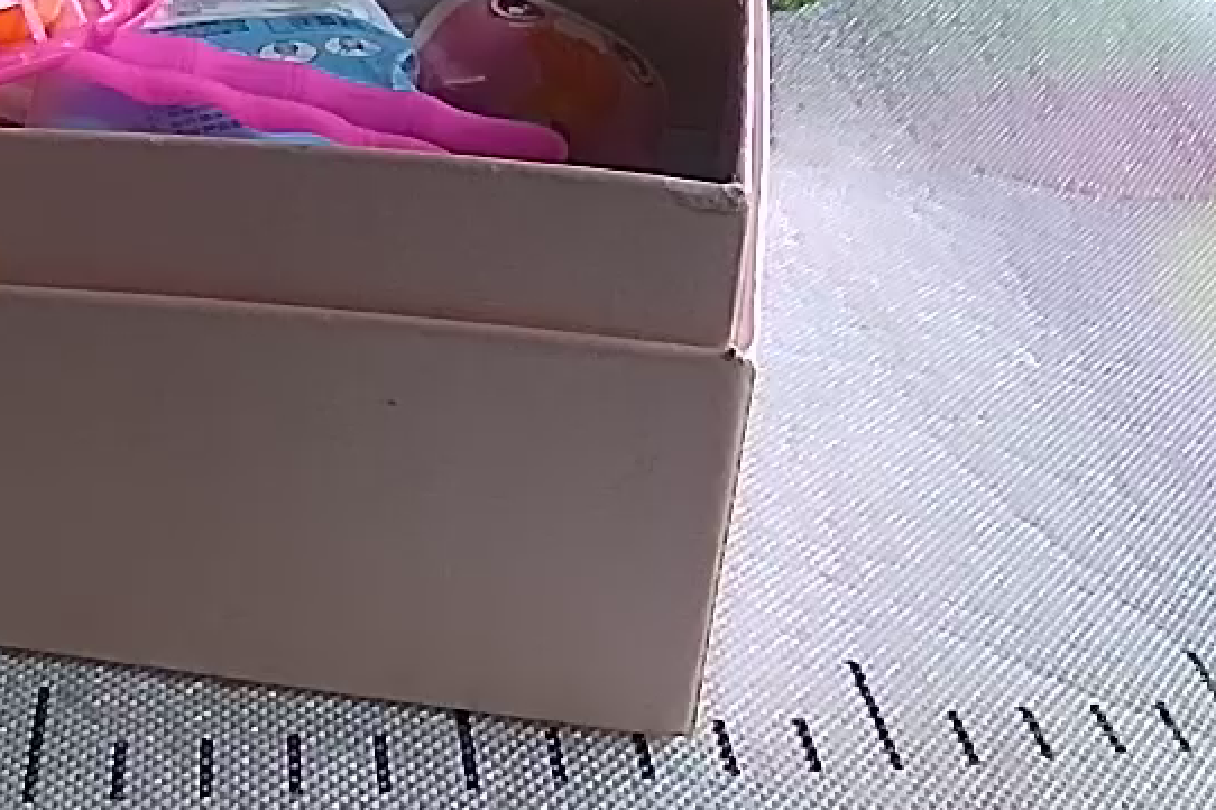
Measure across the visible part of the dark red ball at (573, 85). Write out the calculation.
Actual span ~ 4.6 cm
Opposite edges: (425, 18), (662, 126)
Span in the image = sqrt((662 - 425)**2 + (126 - 18)**2) = 260 px
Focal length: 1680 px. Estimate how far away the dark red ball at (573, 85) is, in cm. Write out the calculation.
Depth = focal length * actual span / span in the image = 1680 * 4.6 / 260 = 29.7 cm
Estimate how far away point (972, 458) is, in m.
0.246
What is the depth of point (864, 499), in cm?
23.7
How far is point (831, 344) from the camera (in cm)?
27.1
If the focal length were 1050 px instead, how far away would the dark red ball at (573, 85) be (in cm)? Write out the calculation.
Depth = focal length * actual span / span in the image = 1050 * 4.6 / 260 = 18.6 cm
